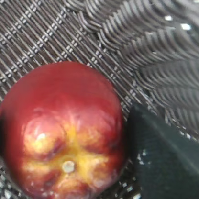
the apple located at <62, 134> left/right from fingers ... left by 0.1 cm
